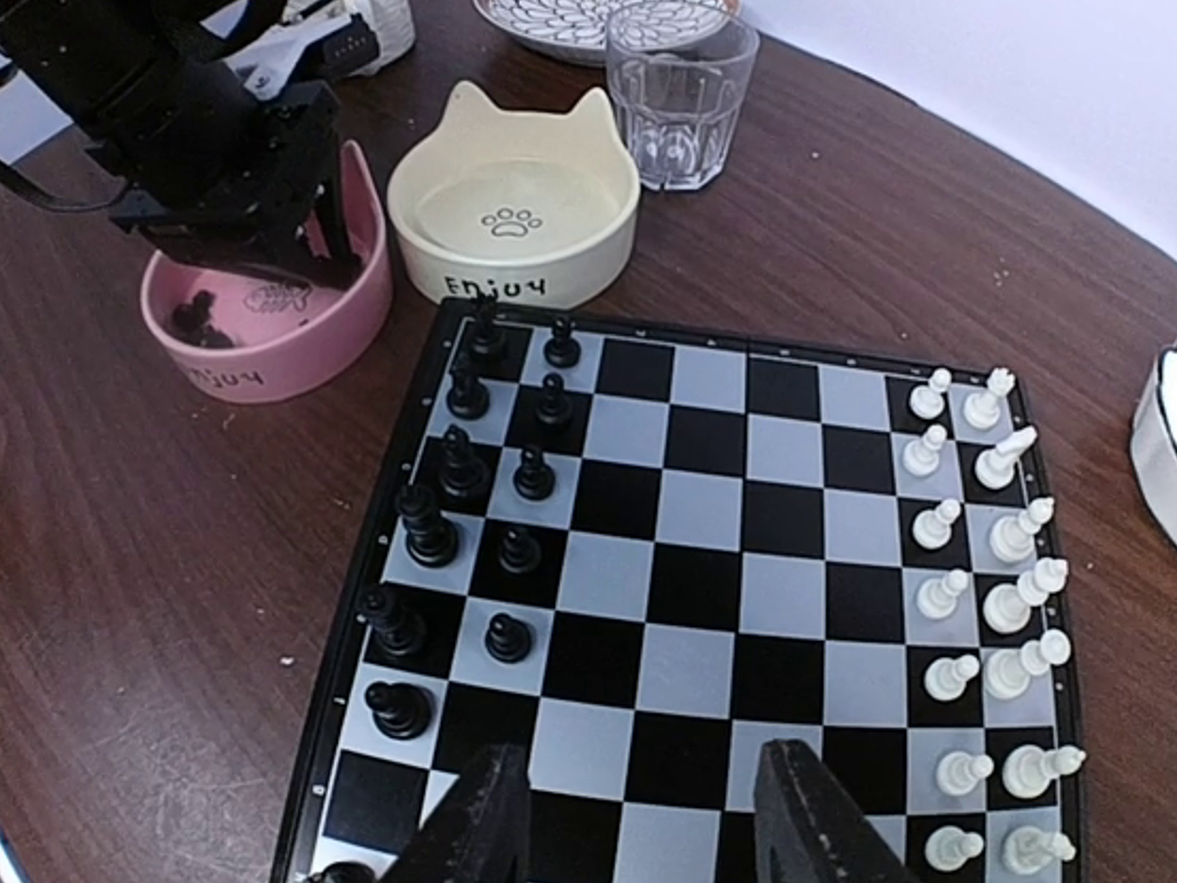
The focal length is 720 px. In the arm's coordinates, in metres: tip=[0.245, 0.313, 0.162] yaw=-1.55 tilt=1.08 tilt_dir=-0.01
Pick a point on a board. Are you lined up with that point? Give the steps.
Board: pixel (718, 601)
Going straight down, the gripper lands at: (622, 832)
Error right in the picture ≈ 0.034 m
Error up in the picture ≈ 0.081 m
Picture right, in the arm's axes = (cos(yaw), sin(yaw)) = (cos(-1.55), sin(-1.55)) = (0.021, -1.000)
Picture up, in the arm's axes = (-sin(yaw), cos(yaw)) = (1.000, 0.021)
Move = error right × picture right + error up × picture up = 0.034 × (0.021, -1.000) + 0.081 × (1.000, 0.021) = (0.082, -0.032) m
Target = tip + move = (0.245, 0.313) + (0.082, -0.032) = (0.327, 0.281) m
Distance to move = √(0.082² + (-0.032)²) = 0.088 m
Lined up (within 0.02 m)? 0.088 ≥ 0.02, so no
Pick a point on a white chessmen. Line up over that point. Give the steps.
White chessmen: pixel (1012, 669)
Going straight down, the gripper lands at: (622, 832)
Error right in the picture ≈ 0.141 m
Error up in the picture ≈ 0.045 m
Picture right, in the arm's axes = (cos(yaw), sin(yaw)) = (cos(-1.55), sin(-1.55)) = (0.021, -1.000)
Picture up, in the arm's axes = (-sin(yaw), cos(yaw)) = (1.000, 0.021)
Move = error right × picture right + error up × picture up = 0.141 × (0.021, -1.000) + 0.045 × (1.000, 0.021) = (0.048, -0.140) m
Target = tip + move = (0.245, 0.313) + (0.048, -0.140) = (0.293, 0.173) m
Distance to move = √(0.048² + (-0.140)²) = 0.148 m
Lined up to begin with (within 0.02 m)? 0.148 ≥ 0.02, so no
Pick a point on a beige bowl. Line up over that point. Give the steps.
Beige bowl: pixel (516, 201)
Going straight down, the gripper lands at: (622, 832)
Error right in the picture ≈ -0.058 m
Error up in the picture ≈ 0.303 m
Picture right, in the arm's axes = (cos(yaw), sin(yaw)) = (cos(-1.55), sin(-1.55)) = (0.021, -1.000)
Picture up, in the arm's axes = (-sin(yaw), cos(yaw)) = (1.000, 0.021)
Move = error right × picture right + error up × picture up = -0.058 × (0.021, -1.000) + 0.303 × (1.000, 0.021) = (0.302, 0.064) m
Target = tip + move = (0.245, 0.313) + (0.302, 0.064) = (0.547, 0.377) m
Distance to move = √(0.302² + 0.064²) = 0.309 m
Lined up to begin with (within 0.02 m)? 0.309 ≥ 0.02, so no
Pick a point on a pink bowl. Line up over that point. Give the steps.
Pink bowl: pixel (296, 335)
Going straight down, the gripper lands at: (622, 832)
Error right in the picture ≈ -0.139 m
Error up in the picture ≈ 0.183 m
Picture right, in the arm's axes = (cos(yaw), sin(yaw)) = (cos(-1.55), sin(-1.55)) = (0.021, -1.000)
Picture up, in the arm's axes = (-sin(yaw), cos(yaw)) = (1.000, 0.021)
Move = error right × picture right + error up × picture up = -0.139 × (0.021, -1.000) + 0.183 × (1.000, 0.021) = (0.180, 0.143) m
Target = tip + move = (0.245, 0.313) + (0.180, 0.143) = (0.425, 0.456) m
Distance to move = √(0.180² + 0.143²) = 0.230 m
Lined up to begin with (within 0.02 m)? 0.230 ≥ 0.02, so no
